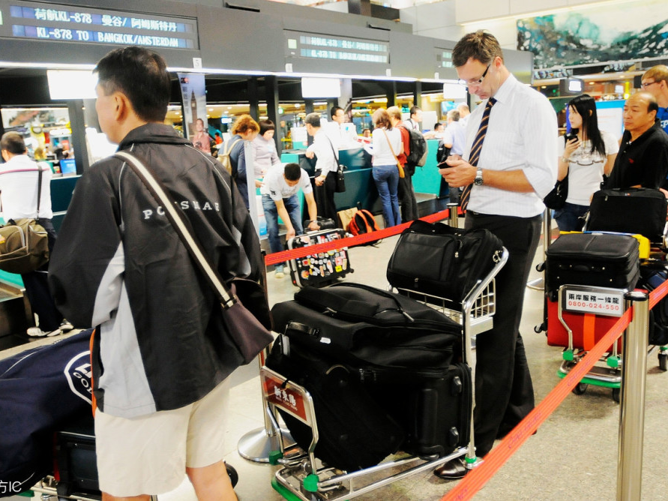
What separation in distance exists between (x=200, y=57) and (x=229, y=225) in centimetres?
508

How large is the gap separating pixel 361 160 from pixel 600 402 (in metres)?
6.13

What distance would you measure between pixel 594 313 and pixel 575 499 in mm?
1169

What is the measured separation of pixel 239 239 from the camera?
1674 millimetres

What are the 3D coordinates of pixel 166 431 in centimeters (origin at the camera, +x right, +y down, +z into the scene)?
(-43, 46, 152)

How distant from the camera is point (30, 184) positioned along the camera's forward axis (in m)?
4.81

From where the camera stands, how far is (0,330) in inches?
196

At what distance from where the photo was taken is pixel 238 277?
165cm

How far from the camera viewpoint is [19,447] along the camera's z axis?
1.85 m

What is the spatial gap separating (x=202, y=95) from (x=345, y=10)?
12.2 m

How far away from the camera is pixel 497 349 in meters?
2.61

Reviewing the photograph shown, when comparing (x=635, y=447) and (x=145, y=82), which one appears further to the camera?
(x=635, y=447)

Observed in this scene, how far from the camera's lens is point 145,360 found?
1.43m

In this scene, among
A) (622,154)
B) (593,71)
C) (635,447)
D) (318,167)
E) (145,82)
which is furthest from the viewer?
(593,71)

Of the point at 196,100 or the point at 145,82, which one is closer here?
the point at 145,82

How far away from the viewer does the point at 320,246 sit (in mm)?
3611

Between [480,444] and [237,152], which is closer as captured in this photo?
[480,444]

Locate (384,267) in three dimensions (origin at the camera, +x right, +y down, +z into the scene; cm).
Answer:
(55, 18, 651)

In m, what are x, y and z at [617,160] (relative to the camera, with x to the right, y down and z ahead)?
(1.97, -0.63, 4.18)

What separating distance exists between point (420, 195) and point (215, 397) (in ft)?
30.2

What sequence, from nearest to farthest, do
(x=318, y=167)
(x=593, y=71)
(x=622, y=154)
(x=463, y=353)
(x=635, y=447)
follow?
1. (x=635, y=447)
2. (x=463, y=353)
3. (x=622, y=154)
4. (x=318, y=167)
5. (x=593, y=71)

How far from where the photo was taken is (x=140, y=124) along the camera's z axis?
1527mm

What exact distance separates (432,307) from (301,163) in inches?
225
